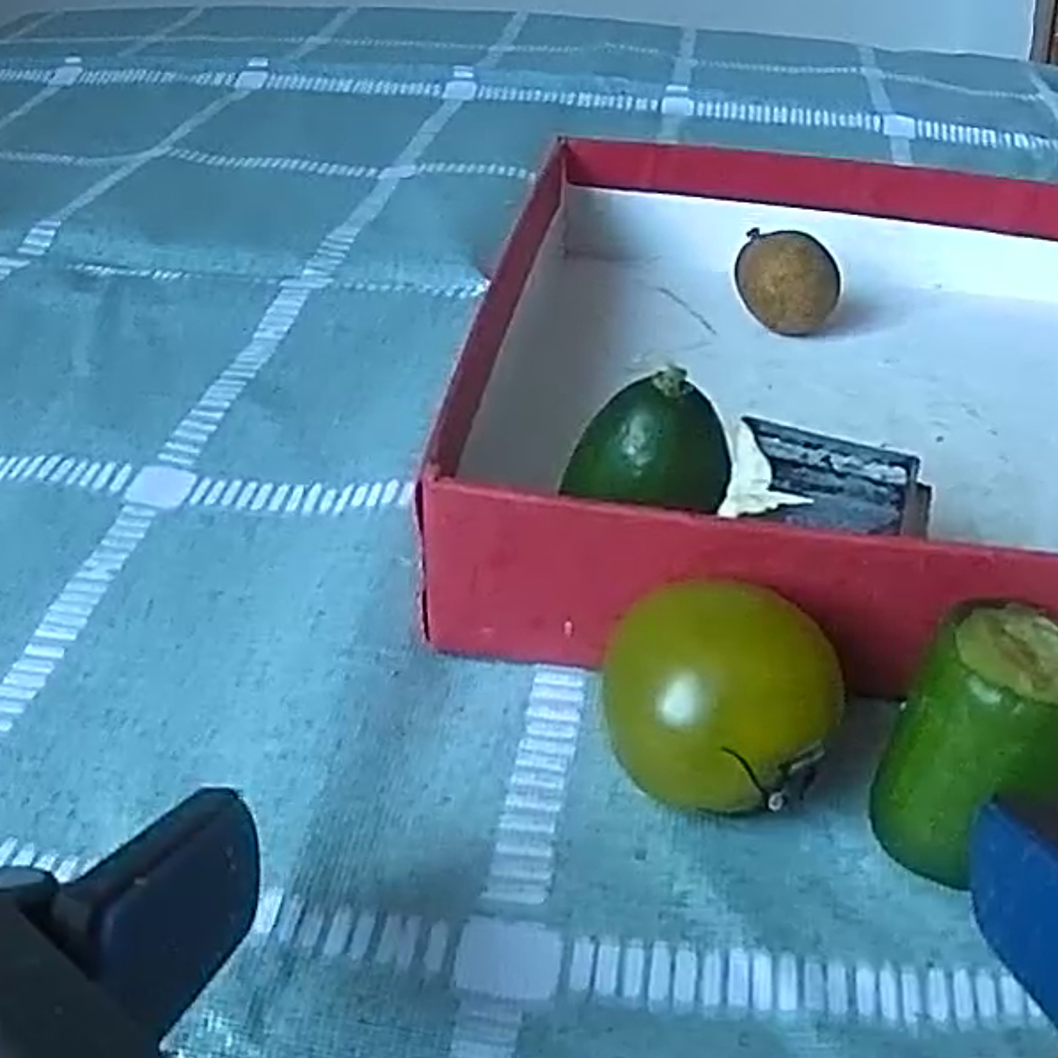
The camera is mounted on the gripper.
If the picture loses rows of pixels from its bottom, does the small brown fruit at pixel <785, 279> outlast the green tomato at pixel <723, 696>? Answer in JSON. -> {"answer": "yes"}
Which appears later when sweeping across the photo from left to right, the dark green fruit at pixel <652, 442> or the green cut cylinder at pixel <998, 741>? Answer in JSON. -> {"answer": "the green cut cylinder"}
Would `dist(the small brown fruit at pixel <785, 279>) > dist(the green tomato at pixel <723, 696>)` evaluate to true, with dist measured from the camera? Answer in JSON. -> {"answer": "yes"}
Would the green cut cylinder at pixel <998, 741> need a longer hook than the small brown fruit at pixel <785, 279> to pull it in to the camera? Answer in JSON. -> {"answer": "no"}
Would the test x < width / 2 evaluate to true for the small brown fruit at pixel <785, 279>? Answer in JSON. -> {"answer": "no"}
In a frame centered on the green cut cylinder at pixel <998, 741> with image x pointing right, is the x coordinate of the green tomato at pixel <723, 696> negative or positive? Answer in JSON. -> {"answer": "negative"}
